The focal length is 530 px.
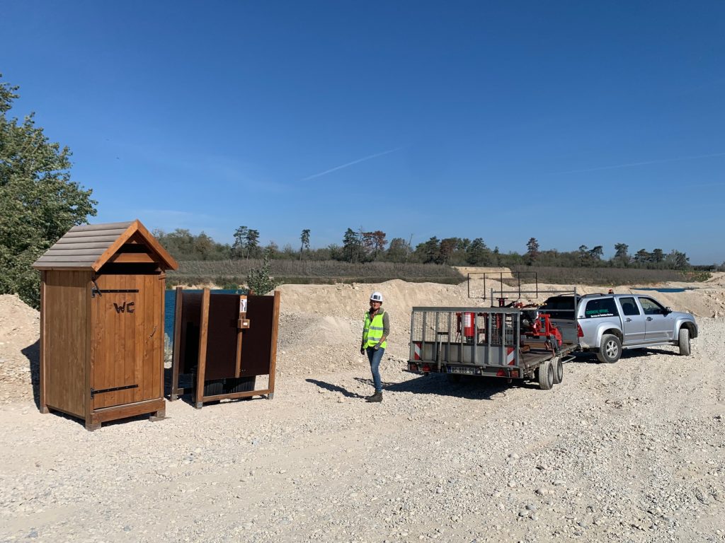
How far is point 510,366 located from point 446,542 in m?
5.43

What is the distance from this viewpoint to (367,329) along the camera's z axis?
30.5 feet

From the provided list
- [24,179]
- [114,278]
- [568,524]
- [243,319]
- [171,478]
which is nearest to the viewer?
[568,524]

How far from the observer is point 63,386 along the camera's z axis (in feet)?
24.3

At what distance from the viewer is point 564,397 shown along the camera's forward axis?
9.61 metres

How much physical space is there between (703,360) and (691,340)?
526cm

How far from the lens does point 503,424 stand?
304 inches

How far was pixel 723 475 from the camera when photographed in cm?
550

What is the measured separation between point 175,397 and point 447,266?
6609 centimetres

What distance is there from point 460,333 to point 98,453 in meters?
6.13

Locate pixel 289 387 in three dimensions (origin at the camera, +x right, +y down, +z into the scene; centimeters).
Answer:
(-150, 236, 1087)

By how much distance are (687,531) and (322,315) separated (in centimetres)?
1586

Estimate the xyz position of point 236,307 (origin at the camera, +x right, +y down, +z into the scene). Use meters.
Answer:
(-2.12, 0.61, 8.92)

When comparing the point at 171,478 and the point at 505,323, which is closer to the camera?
the point at 171,478

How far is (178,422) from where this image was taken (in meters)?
7.68

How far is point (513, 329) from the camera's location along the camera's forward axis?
370 inches

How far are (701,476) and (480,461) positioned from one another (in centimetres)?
223

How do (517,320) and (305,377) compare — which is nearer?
(517,320)

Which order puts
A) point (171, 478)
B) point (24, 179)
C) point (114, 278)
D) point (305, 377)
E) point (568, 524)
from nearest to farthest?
point (568, 524), point (171, 478), point (114, 278), point (305, 377), point (24, 179)

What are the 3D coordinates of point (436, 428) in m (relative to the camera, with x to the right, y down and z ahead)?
(1.05, 2.24, 7.58)

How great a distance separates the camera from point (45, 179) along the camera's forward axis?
18688 mm

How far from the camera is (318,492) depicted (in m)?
5.13

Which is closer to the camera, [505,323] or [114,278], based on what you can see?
[114,278]
